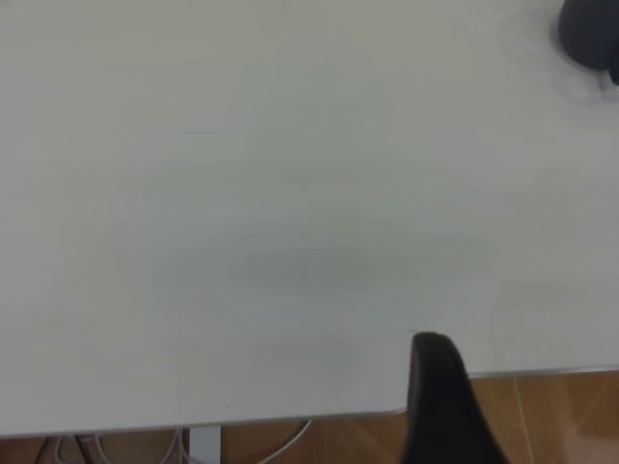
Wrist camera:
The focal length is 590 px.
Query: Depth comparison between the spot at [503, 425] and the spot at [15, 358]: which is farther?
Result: the spot at [503, 425]
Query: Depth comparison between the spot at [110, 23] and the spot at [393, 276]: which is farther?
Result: the spot at [110, 23]
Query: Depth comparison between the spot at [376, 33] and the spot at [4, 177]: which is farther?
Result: the spot at [376, 33]
